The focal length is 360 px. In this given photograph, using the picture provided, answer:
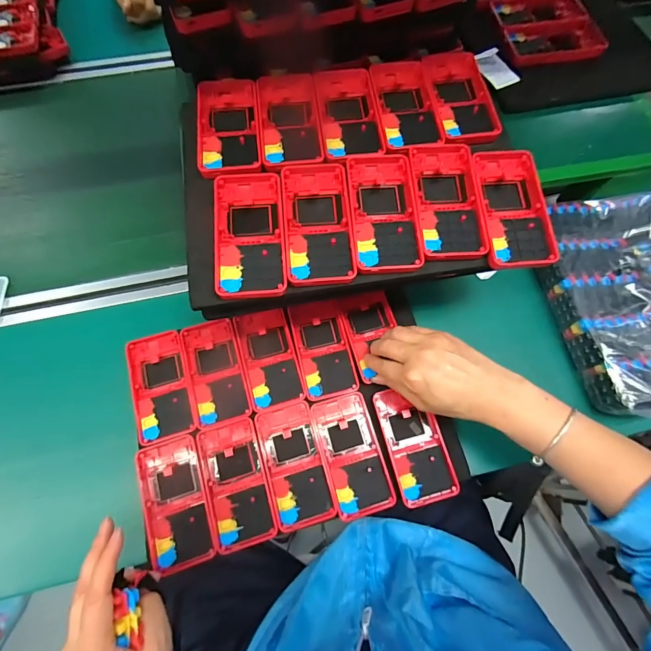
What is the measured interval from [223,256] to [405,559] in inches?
16.81

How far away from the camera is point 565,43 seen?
0.49 metres

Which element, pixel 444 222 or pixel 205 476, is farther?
pixel 205 476

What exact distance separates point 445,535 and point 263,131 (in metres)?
0.58

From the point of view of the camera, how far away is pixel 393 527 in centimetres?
50.4

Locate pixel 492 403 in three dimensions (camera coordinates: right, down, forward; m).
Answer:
(0.156, 0.073, 0.333)

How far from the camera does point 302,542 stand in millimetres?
1013

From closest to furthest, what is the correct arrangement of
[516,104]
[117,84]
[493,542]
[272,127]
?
[272,127]
[516,104]
[493,542]
[117,84]

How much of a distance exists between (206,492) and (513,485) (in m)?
0.55

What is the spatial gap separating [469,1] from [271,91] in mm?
340

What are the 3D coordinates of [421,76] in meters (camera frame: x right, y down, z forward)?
(0.109, -0.282, 0.403)

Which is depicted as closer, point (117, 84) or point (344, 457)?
point (344, 457)

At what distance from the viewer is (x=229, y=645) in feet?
1.60

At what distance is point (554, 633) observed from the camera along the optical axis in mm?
420

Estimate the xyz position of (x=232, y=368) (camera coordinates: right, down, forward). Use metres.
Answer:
(-0.110, 0.051, 0.422)

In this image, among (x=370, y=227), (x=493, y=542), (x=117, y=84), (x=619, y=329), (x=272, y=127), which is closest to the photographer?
(x=370, y=227)

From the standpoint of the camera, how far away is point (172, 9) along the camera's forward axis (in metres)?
0.37

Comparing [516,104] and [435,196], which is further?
[516,104]

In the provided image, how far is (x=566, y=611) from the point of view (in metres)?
1.03

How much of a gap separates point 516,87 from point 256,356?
1.582 ft

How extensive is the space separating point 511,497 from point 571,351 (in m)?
0.34

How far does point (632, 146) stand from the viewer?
469 mm

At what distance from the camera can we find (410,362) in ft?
1.14
